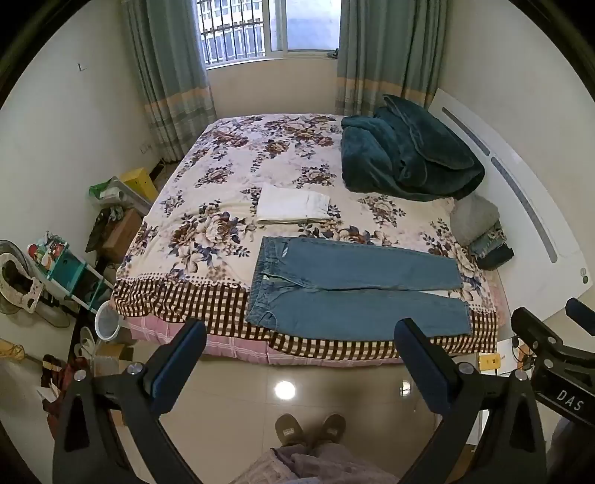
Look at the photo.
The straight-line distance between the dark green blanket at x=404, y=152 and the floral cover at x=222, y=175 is 99.5 cm.
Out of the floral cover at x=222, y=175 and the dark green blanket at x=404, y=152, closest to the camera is the dark green blanket.
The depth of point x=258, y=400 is 96.4 cm.
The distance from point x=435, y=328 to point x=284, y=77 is 210.2 cm.
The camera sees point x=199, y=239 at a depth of 94.1 cm.
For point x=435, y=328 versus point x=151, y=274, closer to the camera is point x=435, y=328.
